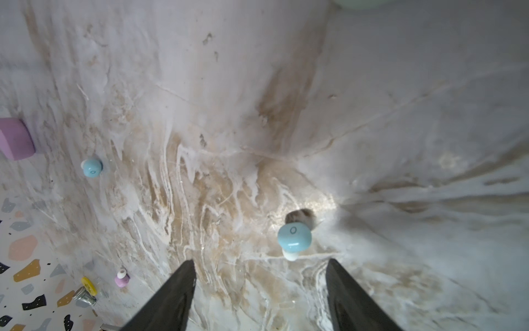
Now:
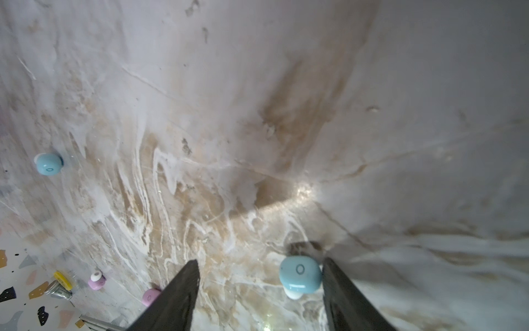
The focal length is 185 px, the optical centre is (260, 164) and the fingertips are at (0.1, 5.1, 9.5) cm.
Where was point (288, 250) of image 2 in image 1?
[285, 220]
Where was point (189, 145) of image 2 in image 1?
[205, 139]
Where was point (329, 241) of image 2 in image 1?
[315, 207]
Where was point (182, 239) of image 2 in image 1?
[199, 223]
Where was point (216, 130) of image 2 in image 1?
[225, 125]
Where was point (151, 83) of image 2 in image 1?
[177, 94]
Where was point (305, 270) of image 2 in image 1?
[297, 230]
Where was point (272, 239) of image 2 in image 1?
[272, 212]
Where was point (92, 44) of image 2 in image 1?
[135, 69]
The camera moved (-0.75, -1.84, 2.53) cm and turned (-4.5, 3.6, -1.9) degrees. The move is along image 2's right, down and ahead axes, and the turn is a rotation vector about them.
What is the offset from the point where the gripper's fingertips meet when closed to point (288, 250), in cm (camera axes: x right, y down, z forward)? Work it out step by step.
Same point in image 1: (285, 220)
Lens distortion: small
Without the rotation = (285, 220) rotated by (4.5, -3.6, 1.9) degrees = (271, 205)
Shift in y = 205 - 250 = -45 px
Pixels from centre = 205 - 164 = 41 px
Depth = (focal length · move down - pixels from centre · move ahead) / shift = (185 · (-1.84) - 41 · 2.53) / (-45) = (-340.4 - 103.73) / (-45) = -444.13 / (-45) = 9.9 cm
Right of the camera ≈ 1.5 cm
Down from the camera ≈ 4.3 cm
From the fingertips = (right, down, depth) - fingertips = (1.5, 4.3, 9.9) - (0.1, 5.1, 9.5) = (1.4, -0.8, 0.4) cm
Would the fingertips close on that exact spot? maybe
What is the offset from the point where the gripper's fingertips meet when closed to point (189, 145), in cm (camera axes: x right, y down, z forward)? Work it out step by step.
Same point in image 1: (205, 139)
Lens distortion: small
Without the rotation = (205, 139) rotated by (4.5, -3.6, 1.9) degrees = (192, 121)
Shift in y = 121 - 145 = -24 px
Pixels from centre = 121 - 164 = -43 px
Depth = (focal length · move down - pixels from centre · move ahead) / shift = (185 · (-1.84) - (-43) · 2.53) / (-24) = (-340.4 - (-108.79)) / (-24) = -231.61 / (-24) = 9.7 cm
Right of the camera = (x - centre x) · depth / focal length = (189 - 260) · 9.7 / 185 = -3.7 cm
Down from the camera = (y - centre y) · depth / focal length = (145 - 164) · 9.7 / 185 = -1.0 cm
From the fingertips = (right, down, depth) - fingertips = (-3.7, -1.0, 9.7) - (0.1, 5.1, 9.5) = (-3.8, -6.1, 0.2) cm
Would the fingertips close on that exact spot? no
